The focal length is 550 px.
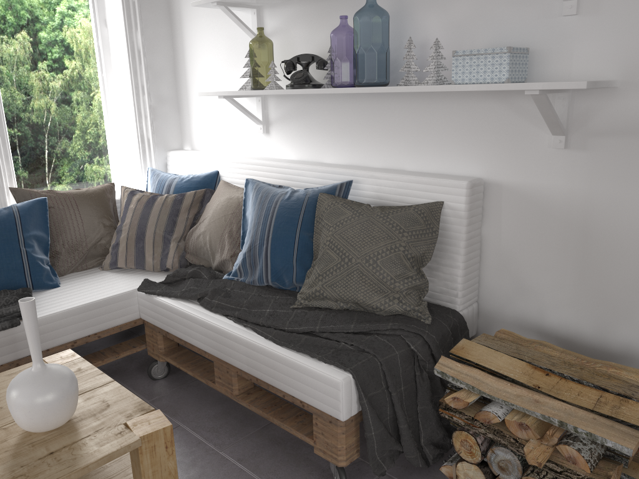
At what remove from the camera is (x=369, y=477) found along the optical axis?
1.84 m

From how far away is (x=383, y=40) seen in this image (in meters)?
8.64

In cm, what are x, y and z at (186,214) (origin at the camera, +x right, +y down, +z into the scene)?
(-65, -12, 269)

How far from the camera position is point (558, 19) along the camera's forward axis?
5.76ft

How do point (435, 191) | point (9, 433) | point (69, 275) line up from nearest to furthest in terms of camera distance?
1. point (9, 433)
2. point (435, 191)
3. point (69, 275)

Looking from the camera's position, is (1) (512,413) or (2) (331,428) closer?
(1) (512,413)

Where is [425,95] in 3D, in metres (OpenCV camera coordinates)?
(0.41, -0.56, 2.14)

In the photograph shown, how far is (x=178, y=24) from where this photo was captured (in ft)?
10.3

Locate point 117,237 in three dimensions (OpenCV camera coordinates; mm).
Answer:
(-980, -11, 2678)

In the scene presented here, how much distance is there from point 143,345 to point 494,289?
154 centimetres

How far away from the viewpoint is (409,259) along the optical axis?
1.92 metres

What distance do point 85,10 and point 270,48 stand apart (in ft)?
22.2

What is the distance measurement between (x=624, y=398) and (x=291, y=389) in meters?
0.96

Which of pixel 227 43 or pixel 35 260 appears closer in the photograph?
pixel 35 260

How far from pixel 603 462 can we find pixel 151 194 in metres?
2.28

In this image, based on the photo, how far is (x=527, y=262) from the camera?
200 cm

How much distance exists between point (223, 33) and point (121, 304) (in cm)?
150

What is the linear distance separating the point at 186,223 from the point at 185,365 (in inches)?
28.1

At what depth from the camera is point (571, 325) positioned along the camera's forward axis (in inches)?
76.1

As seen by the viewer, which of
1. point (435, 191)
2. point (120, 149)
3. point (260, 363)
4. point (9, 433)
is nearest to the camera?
point (9, 433)

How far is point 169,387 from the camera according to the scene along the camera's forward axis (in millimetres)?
2440

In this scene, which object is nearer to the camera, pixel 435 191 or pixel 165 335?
pixel 435 191

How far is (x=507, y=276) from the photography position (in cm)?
207
